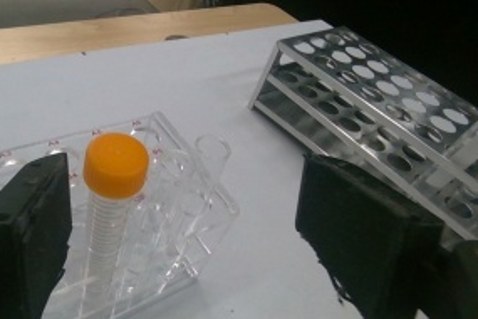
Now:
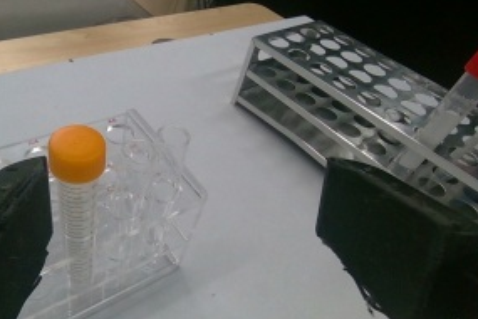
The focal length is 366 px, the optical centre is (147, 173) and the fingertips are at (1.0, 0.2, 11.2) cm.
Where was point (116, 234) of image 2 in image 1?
[138, 246]
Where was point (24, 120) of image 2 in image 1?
[35, 114]
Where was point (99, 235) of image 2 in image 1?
[125, 250]
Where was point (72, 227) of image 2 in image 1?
[97, 240]
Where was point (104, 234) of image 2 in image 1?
[127, 246]
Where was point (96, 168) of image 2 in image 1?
[137, 183]
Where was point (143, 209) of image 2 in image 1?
[169, 221]
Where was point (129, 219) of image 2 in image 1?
[154, 231]
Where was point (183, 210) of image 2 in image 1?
[212, 225]
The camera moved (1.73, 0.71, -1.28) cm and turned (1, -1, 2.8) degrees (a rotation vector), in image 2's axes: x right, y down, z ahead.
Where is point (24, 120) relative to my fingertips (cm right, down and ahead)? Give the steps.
Same point in image 1: (35, 114)
Lens distortion: small
Corrected for the turn = (35, 114) rotated by (-1, 1, -2.8) degrees = (40, 126)
Disparity in x = 40 - 24 = 16 px
Pixels from centre = 40 - 147 = -107 px
Depth = (focal length * move right - pixels from centre * move ahead) / disparity = (366 * 1.73 - (-107) * (-1.28)) / 16 = (633.18 - 136.96) / 16 = 496.22 / 16 = 31.0 cm
Right of the camera = (x - centre x) * depth / focal length = (24 - 147) * 31.0 / 366 = -10.4 cm
Down from the camera = (y - centre y) * depth / focal length = (120 - 173) * 31.0 / 366 = -4.5 cm
From the fingertips = (right, down, depth) - fingertips = (-10.4, -4.5, 31.0) - (1.0, 0.2, 11.2) = (-11.4, -4.7, 19.8) cm
Between the fingers? no
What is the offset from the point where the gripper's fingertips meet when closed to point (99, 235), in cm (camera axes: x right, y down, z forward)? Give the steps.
Same point in image 1: (125, 250)
Lens distortion: small
Corrected for the turn = (125, 250) rotated by (-1, 1, -2.8) degrees = (135, 257)
Disparity in x = 135 - 99 = 36 px
Pixels from centre = 135 - 147 = -12 px
Depth = (focal length * move right - pixels from centre * move ahead) / disparity = (366 * 1.73 - (-12) * (-1.28)) / 36 = (633.18 - 15.36) / 36 = 617.82 / 36 = 17.2 cm
Right of the camera = (x - centre x) * depth / focal length = (99 - 147) * 17.2 / 366 = -2.3 cm
Down from the camera = (y - centre y) * depth / focal length = (235 - 173) * 17.2 / 366 = 2.9 cm
From the fingertips = (right, down, depth) - fingertips = (-2.3, 2.9, 17.2) - (1.0, 0.2, 11.2) = (-3.3, 2.7, 6.0) cm
Between the fingers? no
